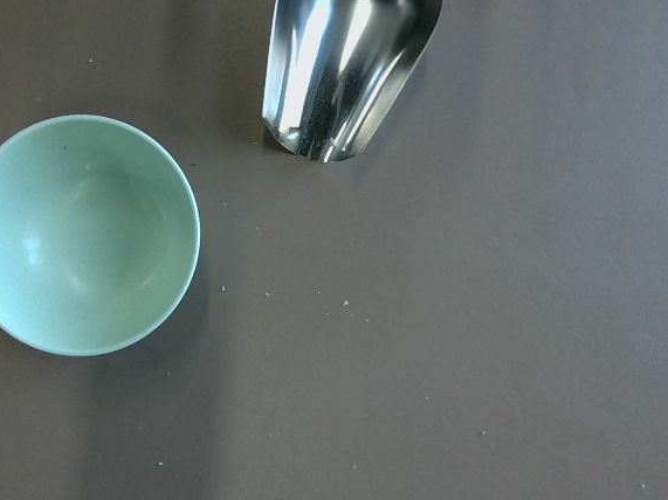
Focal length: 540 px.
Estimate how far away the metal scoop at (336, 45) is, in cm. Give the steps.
Actual span: about 9.0 cm
Edges: (272, 36), (419, 57)
Apparent span = sqrt((419 - 272)^2 + (57 - 36)^2) = 148 px
Depth = focal length * actual span / apparent span = 540 * 9.0 / 148 = 32.8 cm
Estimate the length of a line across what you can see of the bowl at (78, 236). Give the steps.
Actual span: about 13.6 cm
Edges: (79, 115), (79, 354)
Apparent span = 354 - 115 = 239 px
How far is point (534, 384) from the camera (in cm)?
35.2
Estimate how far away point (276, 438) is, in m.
0.353
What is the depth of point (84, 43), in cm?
35.8
